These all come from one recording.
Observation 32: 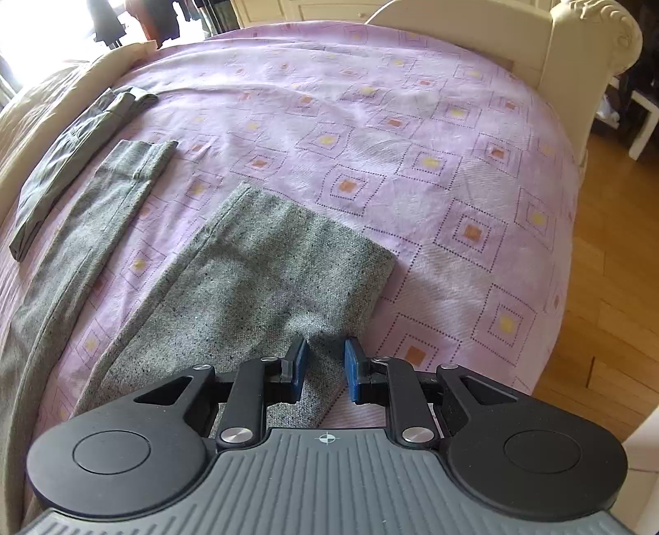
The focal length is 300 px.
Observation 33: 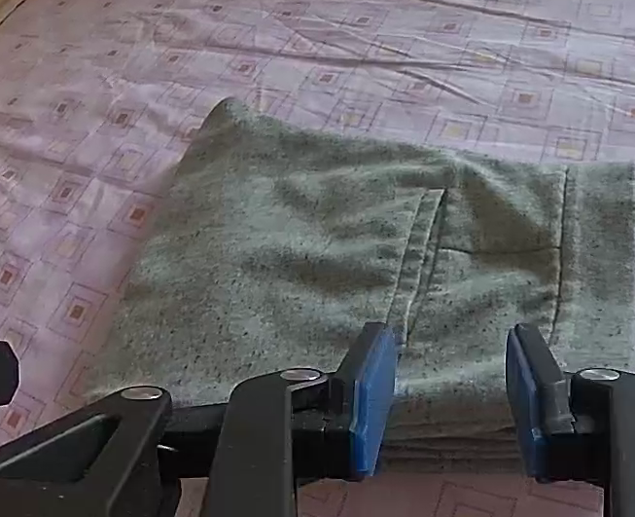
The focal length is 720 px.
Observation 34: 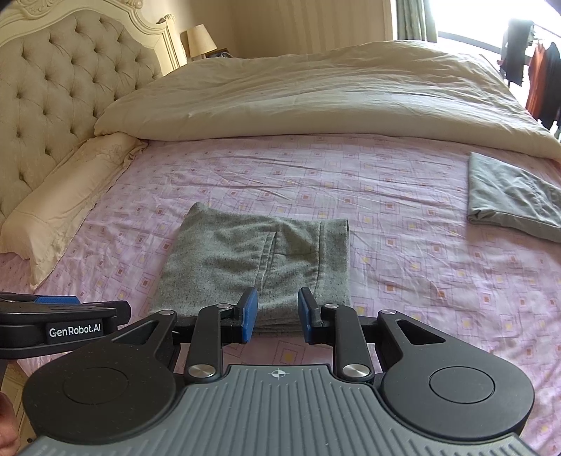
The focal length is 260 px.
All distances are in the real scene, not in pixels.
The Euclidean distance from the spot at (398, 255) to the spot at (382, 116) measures 409 mm.
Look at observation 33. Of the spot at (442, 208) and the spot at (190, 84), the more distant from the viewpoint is the spot at (190, 84).
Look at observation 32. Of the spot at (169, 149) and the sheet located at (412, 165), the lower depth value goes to the sheet located at (412, 165).
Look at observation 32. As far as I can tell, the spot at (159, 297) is 183 mm from the camera.
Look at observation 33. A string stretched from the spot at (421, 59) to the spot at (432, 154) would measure 145 mm.
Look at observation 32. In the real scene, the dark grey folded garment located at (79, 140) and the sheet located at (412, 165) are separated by 478 mm, point to point.
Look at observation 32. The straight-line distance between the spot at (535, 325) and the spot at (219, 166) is 259 mm.
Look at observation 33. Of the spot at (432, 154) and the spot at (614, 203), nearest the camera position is the spot at (614, 203).
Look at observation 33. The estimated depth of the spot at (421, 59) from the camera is 533 mm.
